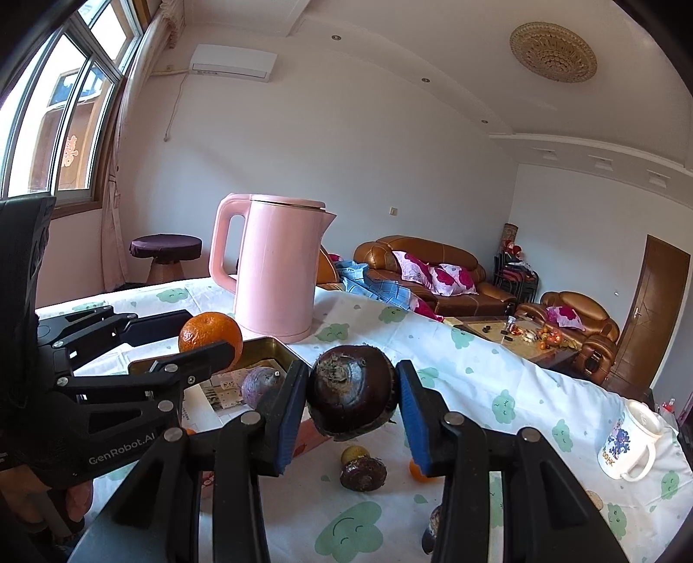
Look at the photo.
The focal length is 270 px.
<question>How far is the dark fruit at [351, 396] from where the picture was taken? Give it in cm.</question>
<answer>Roughly 10.2 cm.</answer>
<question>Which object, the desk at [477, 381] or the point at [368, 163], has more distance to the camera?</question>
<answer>The farther one is the point at [368, 163].</answer>
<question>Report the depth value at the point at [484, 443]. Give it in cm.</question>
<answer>It's 6.2 cm away.</answer>
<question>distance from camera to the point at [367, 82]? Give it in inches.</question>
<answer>86.9 in.</answer>
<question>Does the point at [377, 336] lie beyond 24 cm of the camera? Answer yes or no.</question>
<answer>yes</answer>
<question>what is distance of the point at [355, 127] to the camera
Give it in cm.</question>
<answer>237.8 cm, roughly.</answer>
